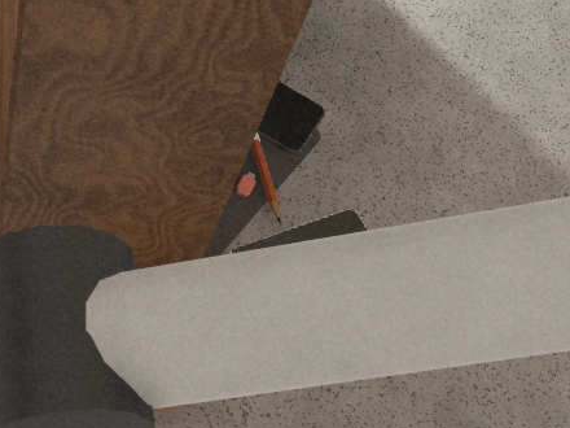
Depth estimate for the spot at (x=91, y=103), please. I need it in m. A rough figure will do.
0.65 meters

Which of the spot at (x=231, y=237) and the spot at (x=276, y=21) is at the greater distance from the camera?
the spot at (x=231, y=237)

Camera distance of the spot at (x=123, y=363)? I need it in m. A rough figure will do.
0.45 meters

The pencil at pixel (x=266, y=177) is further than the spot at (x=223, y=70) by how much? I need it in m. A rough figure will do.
0.37 meters

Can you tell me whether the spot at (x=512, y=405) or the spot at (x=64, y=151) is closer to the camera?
the spot at (x=64, y=151)

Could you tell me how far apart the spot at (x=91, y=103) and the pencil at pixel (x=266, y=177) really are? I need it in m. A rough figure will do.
0.38 meters

